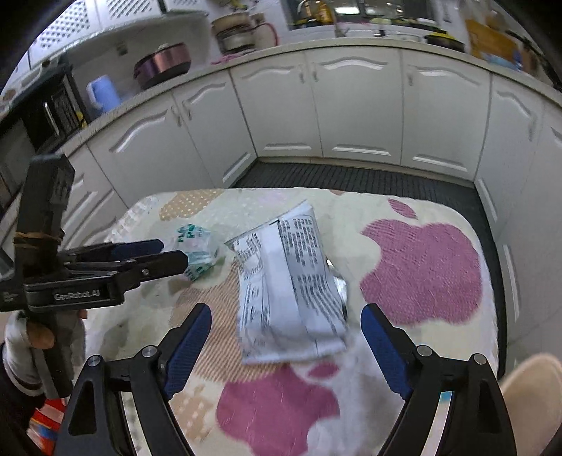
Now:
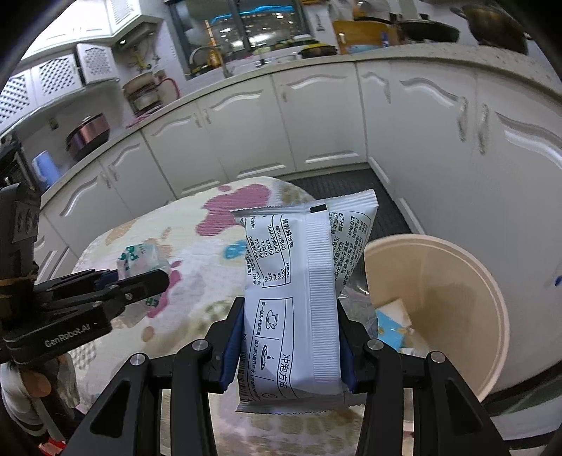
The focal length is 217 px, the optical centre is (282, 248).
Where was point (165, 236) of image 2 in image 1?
hidden
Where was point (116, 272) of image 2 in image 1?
moved
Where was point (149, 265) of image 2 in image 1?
moved
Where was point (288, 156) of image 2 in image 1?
[397, 145]
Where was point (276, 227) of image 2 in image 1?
moved
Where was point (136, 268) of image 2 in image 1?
moved
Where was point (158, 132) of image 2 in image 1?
[250, 75]
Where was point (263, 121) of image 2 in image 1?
[380, 98]
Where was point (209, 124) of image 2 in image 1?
[315, 81]
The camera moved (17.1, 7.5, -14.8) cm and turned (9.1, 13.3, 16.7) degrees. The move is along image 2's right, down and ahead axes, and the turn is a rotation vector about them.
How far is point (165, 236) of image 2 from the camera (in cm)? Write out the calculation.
Match in image 1: hidden, so can't triangulate
Depth ≈ 33.3 cm
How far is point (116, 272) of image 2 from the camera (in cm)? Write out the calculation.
Match in image 1: it moved, so can't triangulate
Depth ≈ 14.5 cm
